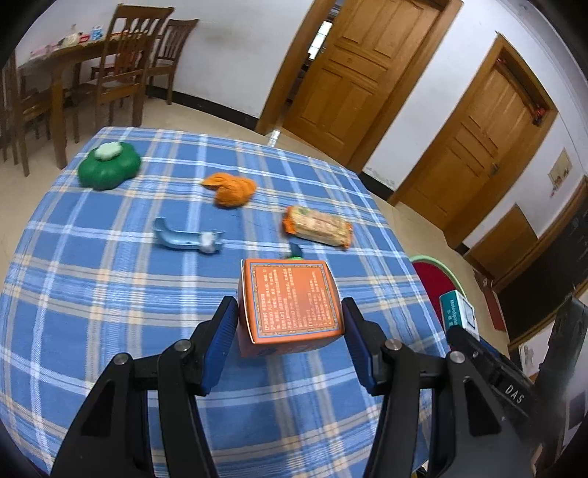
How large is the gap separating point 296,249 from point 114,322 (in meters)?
0.19

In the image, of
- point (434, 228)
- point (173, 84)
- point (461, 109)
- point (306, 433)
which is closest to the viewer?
point (306, 433)

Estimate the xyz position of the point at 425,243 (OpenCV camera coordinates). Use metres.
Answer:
(1.165, 0.006, 1.716)

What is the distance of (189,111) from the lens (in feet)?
5.57

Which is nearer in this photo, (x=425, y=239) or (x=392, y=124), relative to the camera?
(x=392, y=124)

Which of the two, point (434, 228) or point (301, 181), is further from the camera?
point (434, 228)

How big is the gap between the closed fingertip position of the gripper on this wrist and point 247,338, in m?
0.04

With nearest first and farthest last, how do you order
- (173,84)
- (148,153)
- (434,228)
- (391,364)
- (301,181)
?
1. (391,364)
2. (148,153)
3. (301,181)
4. (173,84)
5. (434,228)

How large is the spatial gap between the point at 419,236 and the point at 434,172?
2.186 ft

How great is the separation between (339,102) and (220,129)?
41.96 inches

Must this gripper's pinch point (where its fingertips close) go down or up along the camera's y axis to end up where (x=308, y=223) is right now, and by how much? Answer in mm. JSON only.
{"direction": "up", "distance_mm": 59}

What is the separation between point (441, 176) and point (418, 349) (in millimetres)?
2146

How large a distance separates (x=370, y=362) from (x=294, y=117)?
90.47 inches

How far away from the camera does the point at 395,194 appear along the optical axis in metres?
1.83

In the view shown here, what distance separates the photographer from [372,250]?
0.32m

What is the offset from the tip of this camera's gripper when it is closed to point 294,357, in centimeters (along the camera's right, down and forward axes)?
(0.3, 6.4, 4.8)

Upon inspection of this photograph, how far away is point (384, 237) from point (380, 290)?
12.4 cm

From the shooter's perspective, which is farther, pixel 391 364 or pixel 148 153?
pixel 148 153

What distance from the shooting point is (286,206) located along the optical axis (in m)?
0.31

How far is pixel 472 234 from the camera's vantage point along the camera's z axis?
1783 mm

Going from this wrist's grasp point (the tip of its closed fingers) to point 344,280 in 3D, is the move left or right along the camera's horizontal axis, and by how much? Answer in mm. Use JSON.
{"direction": "right", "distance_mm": 63}

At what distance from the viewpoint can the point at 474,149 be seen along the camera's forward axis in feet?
4.78

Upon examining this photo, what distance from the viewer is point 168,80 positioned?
60.26 inches

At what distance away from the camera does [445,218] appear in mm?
2021

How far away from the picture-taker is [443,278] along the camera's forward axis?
1.427 feet

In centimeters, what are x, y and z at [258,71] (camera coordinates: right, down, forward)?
(-26.5, -140.5, 144.3)

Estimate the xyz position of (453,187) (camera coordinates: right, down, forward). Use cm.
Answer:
(162.1, -55.8, 178.3)
